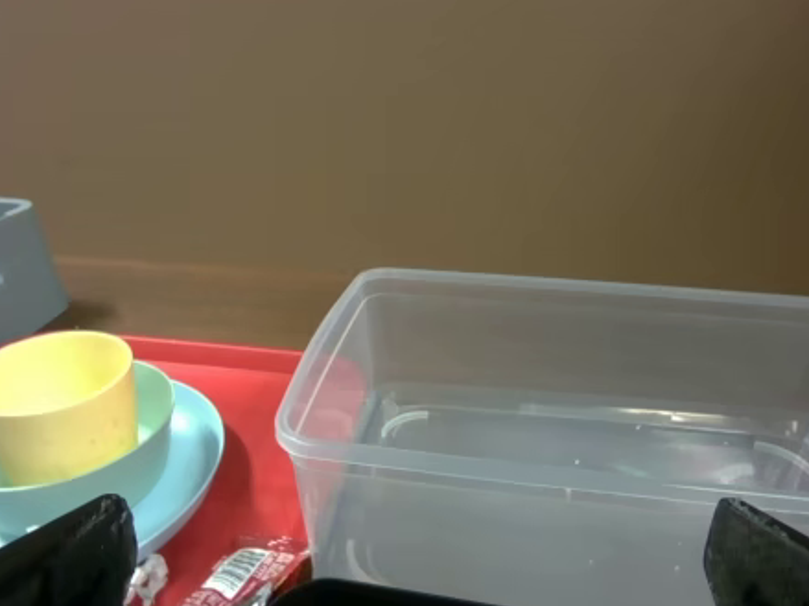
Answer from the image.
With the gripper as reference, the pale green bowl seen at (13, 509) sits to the left.
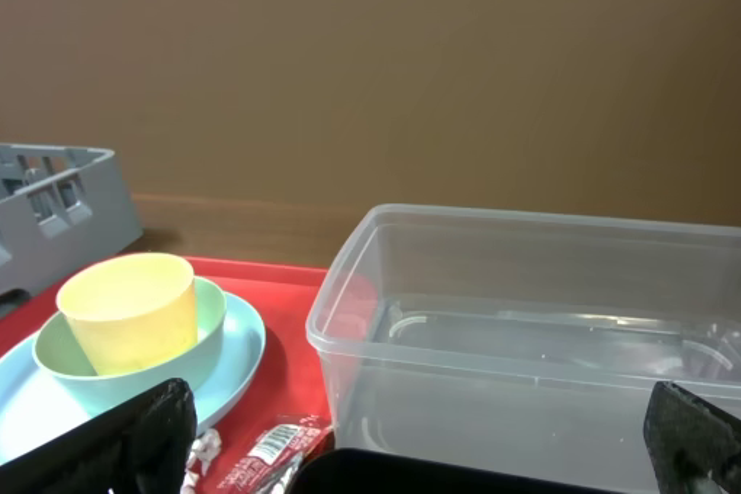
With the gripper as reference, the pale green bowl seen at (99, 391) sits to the left.
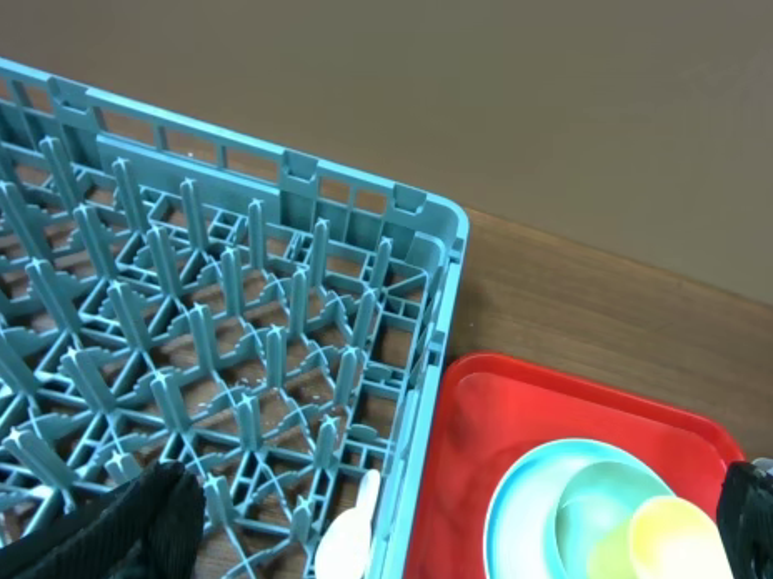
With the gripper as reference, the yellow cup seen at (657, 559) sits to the right.
